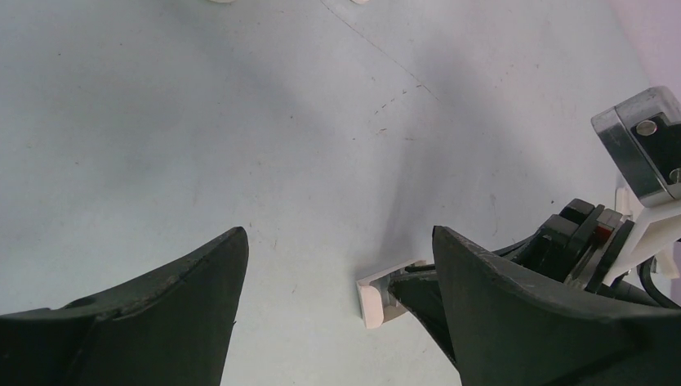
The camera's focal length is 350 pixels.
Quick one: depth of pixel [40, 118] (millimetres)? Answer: ~153 millimetres
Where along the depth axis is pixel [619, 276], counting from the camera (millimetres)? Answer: ~137 millimetres
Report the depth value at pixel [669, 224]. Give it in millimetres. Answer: ~129 millimetres
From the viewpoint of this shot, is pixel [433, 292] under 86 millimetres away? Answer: No
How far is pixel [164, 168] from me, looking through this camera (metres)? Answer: ~0.180 metres
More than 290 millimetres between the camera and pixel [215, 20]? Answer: No
